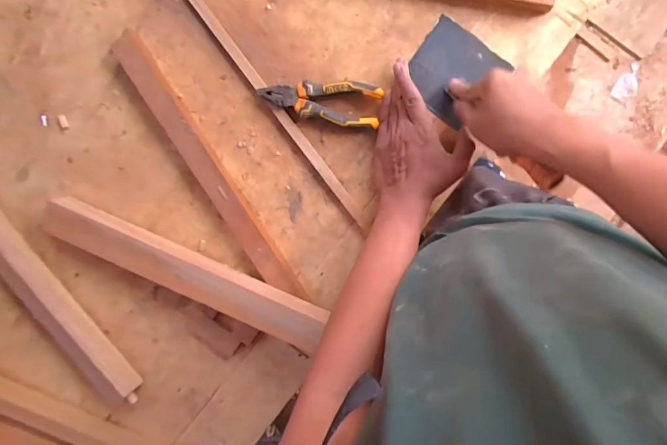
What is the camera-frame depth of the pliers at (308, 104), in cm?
50.7
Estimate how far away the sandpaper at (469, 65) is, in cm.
49.4
